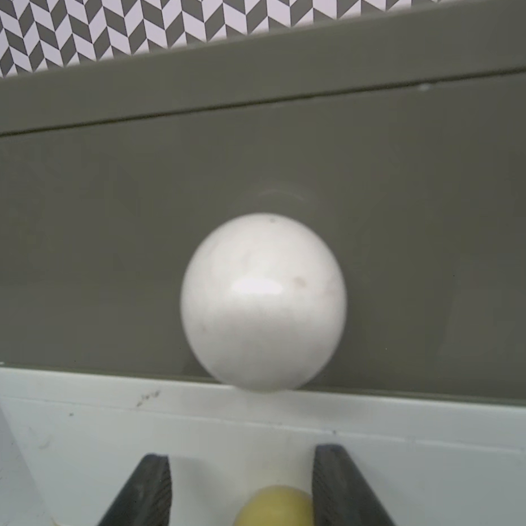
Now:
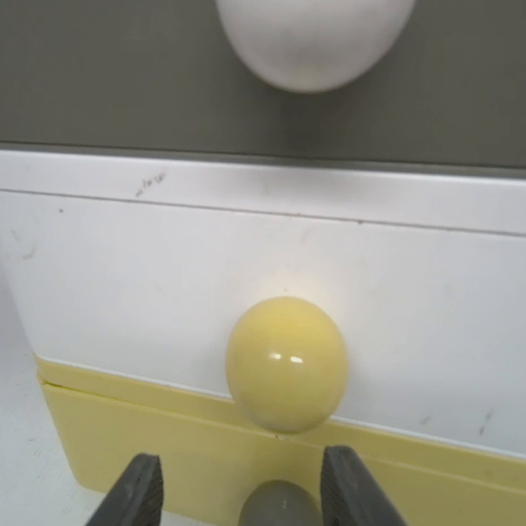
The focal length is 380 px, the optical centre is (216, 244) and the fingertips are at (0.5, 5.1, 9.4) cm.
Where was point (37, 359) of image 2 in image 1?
[55, 524]
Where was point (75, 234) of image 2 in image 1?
[85, 431]
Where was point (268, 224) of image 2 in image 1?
[255, 430]
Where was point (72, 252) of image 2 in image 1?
[84, 443]
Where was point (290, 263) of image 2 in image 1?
[279, 460]
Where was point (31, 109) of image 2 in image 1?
[42, 336]
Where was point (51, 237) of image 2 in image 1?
[63, 433]
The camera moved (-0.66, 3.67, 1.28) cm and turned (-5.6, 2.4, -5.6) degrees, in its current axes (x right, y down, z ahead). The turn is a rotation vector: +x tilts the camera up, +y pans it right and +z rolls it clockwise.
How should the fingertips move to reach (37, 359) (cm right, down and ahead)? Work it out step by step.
Same point in image 1: (55, 524)
Lens distortion: small, but non-square pixels can throw off triangulation
Depth ~ 13.5 cm
Right of the camera ~ -6.4 cm
Down from the camera ~ 3.8 cm
From the fingertips = (right, down, depth) - fingertips = (-6.4, 3.8, 13.5) - (0.5, 5.1, 9.4) = (-6.9, -1.3, 4.1) cm
If I closed now, would that point be between the fingertips? no
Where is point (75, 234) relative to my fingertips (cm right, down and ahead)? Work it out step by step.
Same point in image 1: (85, 431)
Lens distortion: small, but non-square pixels can throw off triangulation
Depth ~ 10.7 cm
Right of the camera = (x - centre x) * depth / focal length = (75 - 216) * 10.7 / 380 = -4.0 cm
Down from the camera = (y - centre y) * depth / focal length = (234 - 244) * 10.7 / 380 = -0.3 cm
From the fingertips = (right, down, depth) - fingertips = (-4.0, -0.3, 10.7) - (0.5, 5.1, 9.4) = (-4.5, -5.4, 1.3) cm
If I closed now, would that point be between the fingertips? no
